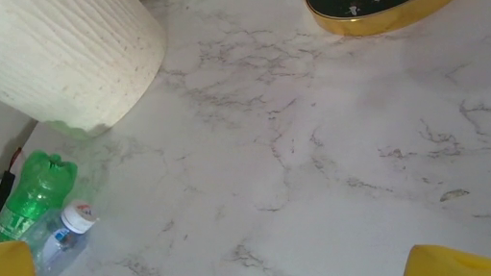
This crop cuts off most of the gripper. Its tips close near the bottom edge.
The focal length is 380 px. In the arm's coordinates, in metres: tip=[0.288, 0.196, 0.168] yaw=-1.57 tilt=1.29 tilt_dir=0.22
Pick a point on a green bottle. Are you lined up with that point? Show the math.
Green bottle: at (42, 188)
Where the gripper would land if lowered straight down: below the picture
Gap right in the picture ~ -0.323 m
Gap up in the picture ~ 0.205 m
Picture right, in the arm's axes = (cos(yaw), sin(yaw)) = (cos(-1.57), sin(-1.57)) = (0.001, -1.000)
Picture up, in the arm's axes = (-sin(yaw), cos(yaw)) = (1.000, 0.001)
Move = gap right * picture right + gap up * picture up = -0.323 * (0.001, -1.000) + 0.205 * (1.000, 0.001) = (0.205, 0.323) m
Target = tip + move = (0.288, 0.196) + (0.205, 0.323) = (0.493, 0.519) m
Length of the move = sqrt(0.205**2 + 0.323**2) = 0.383 m
Lined up (within 0.02 m)? 0.383 >= 0.02, so no
